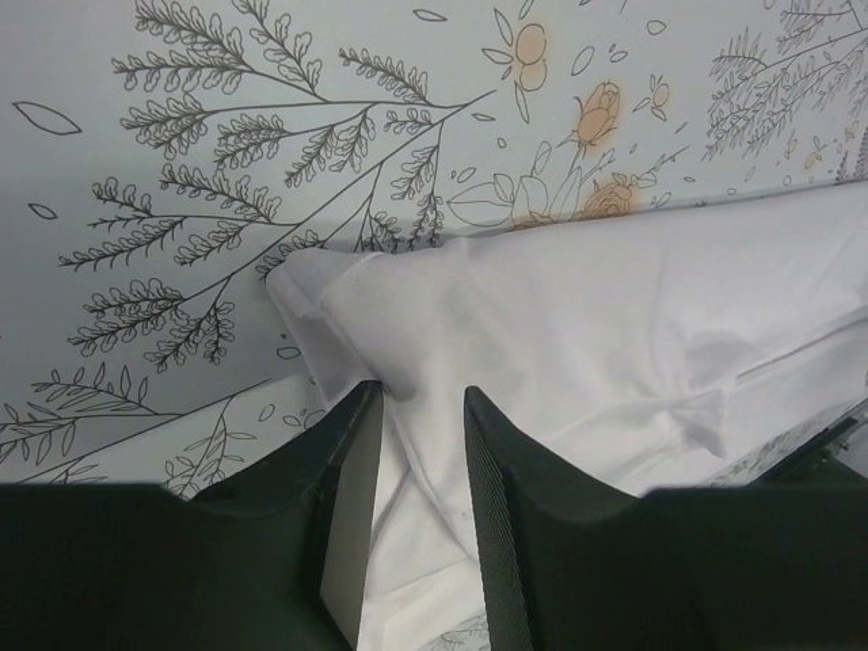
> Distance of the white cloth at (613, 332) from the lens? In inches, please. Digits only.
8.7
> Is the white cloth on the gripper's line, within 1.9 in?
Nope.
